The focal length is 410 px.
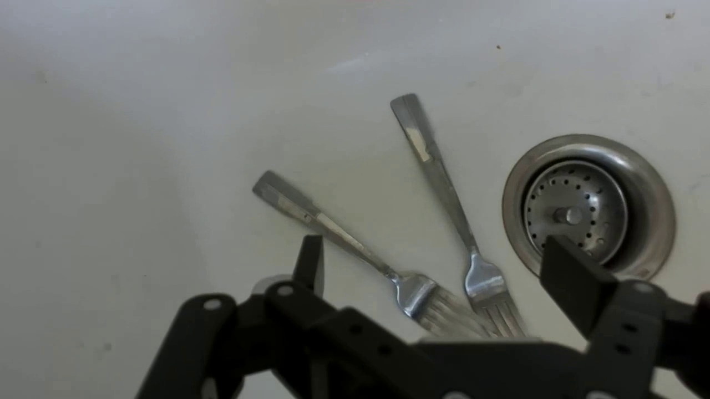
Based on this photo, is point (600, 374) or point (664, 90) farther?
point (664, 90)

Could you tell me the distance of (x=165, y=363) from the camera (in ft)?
0.29

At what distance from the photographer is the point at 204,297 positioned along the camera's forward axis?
109 mm

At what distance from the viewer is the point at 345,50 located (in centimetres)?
30.6

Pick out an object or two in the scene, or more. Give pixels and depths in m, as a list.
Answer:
- round drain (589,199): 0.291 m

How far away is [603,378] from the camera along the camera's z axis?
7.4cm

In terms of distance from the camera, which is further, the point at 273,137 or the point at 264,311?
the point at 273,137

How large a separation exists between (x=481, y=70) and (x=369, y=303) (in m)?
0.19

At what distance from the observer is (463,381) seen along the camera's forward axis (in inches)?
2.94

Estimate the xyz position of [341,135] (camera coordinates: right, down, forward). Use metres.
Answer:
(-0.012, -0.049, 0.297)

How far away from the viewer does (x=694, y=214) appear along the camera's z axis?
27.0 centimetres

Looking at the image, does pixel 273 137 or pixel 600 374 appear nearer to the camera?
pixel 600 374

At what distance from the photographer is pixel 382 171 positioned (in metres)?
0.29

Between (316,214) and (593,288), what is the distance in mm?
186

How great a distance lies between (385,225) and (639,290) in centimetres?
17.7

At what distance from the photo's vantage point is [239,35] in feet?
0.94

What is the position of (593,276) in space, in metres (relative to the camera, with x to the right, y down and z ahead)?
(0.073, 0.023, 0.126)
